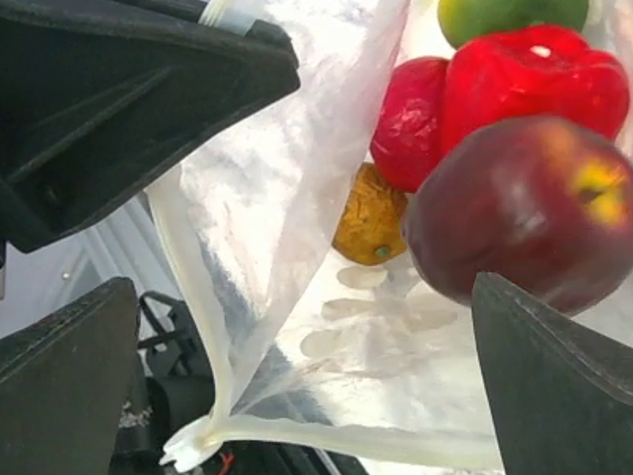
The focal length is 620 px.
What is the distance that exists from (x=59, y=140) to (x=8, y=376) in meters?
0.07

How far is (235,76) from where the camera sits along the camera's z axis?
0.534 ft

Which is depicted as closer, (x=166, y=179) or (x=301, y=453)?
(x=166, y=179)

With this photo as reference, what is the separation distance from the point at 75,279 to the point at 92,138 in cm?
54.5

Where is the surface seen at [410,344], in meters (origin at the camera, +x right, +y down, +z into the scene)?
(0.057, 0.064, 0.376)

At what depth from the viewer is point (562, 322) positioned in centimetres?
10.7

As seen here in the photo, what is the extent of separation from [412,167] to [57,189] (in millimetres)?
200

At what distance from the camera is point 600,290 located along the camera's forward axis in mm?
209

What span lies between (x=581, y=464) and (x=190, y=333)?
444 millimetres

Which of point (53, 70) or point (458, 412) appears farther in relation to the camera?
point (458, 412)

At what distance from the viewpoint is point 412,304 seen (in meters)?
0.38

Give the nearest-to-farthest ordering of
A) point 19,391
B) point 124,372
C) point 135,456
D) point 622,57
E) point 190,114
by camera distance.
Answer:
point 19,391 → point 124,372 → point 190,114 → point 622,57 → point 135,456

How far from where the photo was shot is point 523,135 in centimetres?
20.1

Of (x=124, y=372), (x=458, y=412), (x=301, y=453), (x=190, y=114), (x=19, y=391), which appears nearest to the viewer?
(x=19, y=391)

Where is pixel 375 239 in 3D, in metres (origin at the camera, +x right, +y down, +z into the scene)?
(0.034, 0.001, 0.357)

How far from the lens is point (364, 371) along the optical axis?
396 millimetres

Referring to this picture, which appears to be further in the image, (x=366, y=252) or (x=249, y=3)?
(x=366, y=252)

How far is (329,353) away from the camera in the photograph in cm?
41.2

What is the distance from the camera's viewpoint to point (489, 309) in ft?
0.44

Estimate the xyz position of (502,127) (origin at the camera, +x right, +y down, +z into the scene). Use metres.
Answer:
(0.063, -0.037, 0.207)

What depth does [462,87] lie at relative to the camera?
0.28m

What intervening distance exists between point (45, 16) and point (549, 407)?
0.399 feet

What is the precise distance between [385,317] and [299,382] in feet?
0.27
